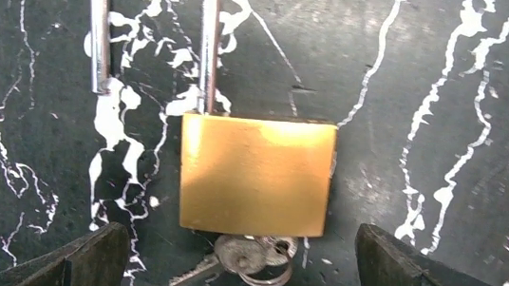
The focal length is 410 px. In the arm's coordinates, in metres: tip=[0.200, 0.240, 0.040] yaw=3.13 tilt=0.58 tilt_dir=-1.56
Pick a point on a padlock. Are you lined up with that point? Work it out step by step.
Padlock: at (256, 162)
Going straight down, the gripper lands at: (241, 222)
Error right in the picture ~ 0.006 m
Error up in the picture ~ 0.024 m
Picture right, in the arm's axes = (cos(yaw), sin(yaw)) = (cos(3.13), sin(3.13)) = (-1.000, 0.012)
Picture up, in the arm's axes = (-sin(yaw), cos(yaw)) = (-0.012, -1.000)
Move = error right * picture right + error up * picture up = 0.006 * (-1.000, 0.012) + 0.024 * (-0.012, -1.000) = (-0.006, -0.024) m
Goal = tip + move = (0.200, 0.240) + (-0.006, -0.024) = (0.194, 0.216) m
Length of the move = sqrt((-0.006)**2 + (-0.024)**2) = 0.025 m
Lined up (within 0.02 m)? 0.025 >= 0.02, so no
